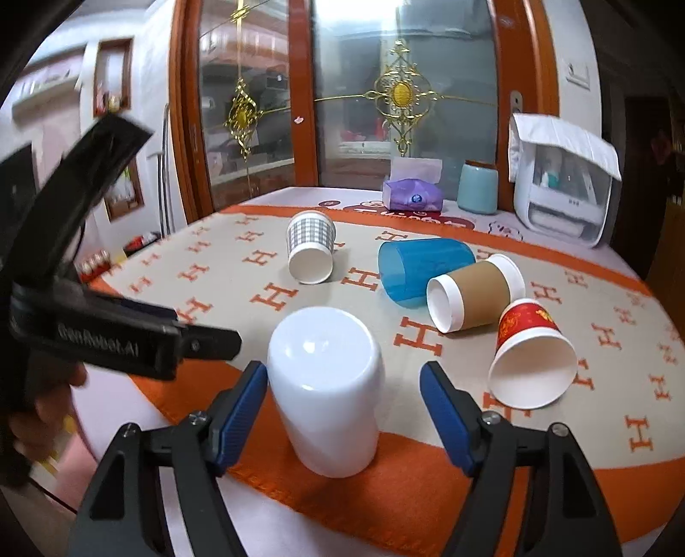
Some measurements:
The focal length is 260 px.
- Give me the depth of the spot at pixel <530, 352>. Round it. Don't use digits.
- fifteen centimetres
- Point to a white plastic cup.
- <327, 393>
